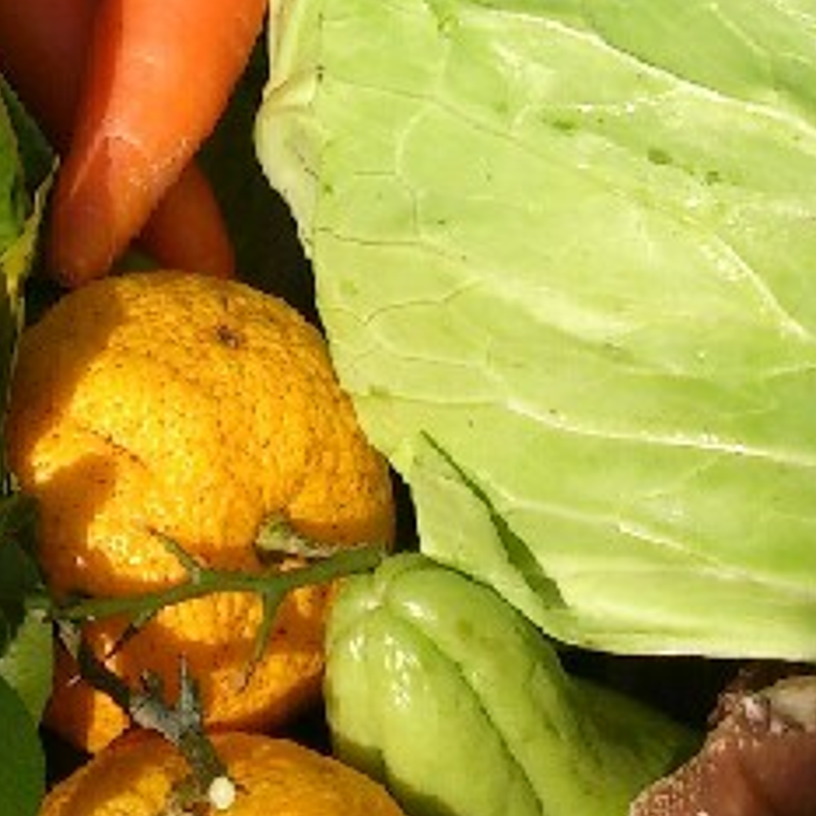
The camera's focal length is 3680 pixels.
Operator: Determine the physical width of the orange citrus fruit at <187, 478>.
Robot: I'd estimate 3.2 inches.
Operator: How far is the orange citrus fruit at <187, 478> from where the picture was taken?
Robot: The orange citrus fruit at <187, 478> sits about 25.4 inches away.
